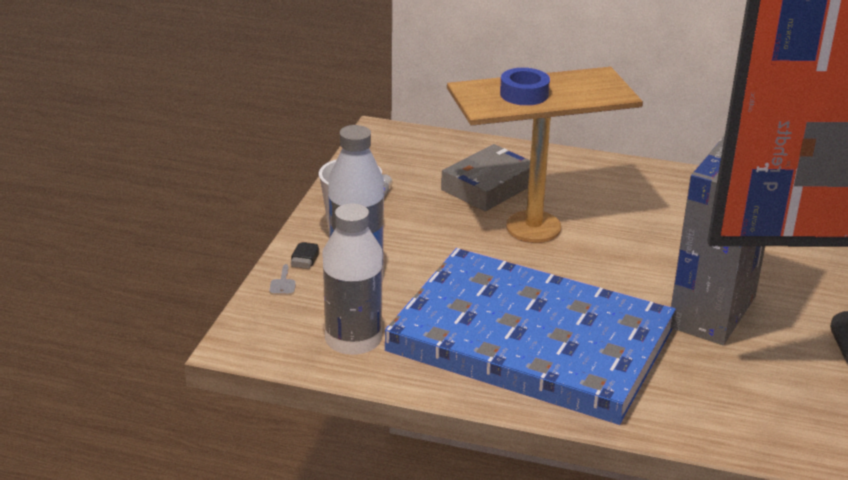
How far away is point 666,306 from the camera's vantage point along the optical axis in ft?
4.085

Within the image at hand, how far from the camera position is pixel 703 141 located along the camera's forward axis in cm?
170.5

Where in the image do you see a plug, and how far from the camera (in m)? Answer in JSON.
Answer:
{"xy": [304, 255], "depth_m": 1.334}

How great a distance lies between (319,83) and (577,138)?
1.591 metres

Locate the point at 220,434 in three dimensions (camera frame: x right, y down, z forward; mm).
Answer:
(-336, 321, 2120)

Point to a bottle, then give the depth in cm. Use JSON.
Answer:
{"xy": [352, 283], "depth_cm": 116.9}

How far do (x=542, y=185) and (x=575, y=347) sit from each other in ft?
0.794

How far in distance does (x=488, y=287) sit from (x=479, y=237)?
0.135 meters

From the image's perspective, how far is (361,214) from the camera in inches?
45.57

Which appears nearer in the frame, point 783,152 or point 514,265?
point 783,152

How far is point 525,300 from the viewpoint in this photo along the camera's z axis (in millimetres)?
1249

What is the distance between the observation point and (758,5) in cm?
100.4

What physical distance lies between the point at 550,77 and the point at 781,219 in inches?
13.10

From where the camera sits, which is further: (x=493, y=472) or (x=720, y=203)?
(x=493, y=472)

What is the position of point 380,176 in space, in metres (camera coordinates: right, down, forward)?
(-0.042, -0.062, 1.251)

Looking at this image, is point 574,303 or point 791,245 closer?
point 791,245

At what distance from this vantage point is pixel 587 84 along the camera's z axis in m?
1.335

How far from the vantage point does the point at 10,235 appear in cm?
262.1

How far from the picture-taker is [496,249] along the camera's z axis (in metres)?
1.372
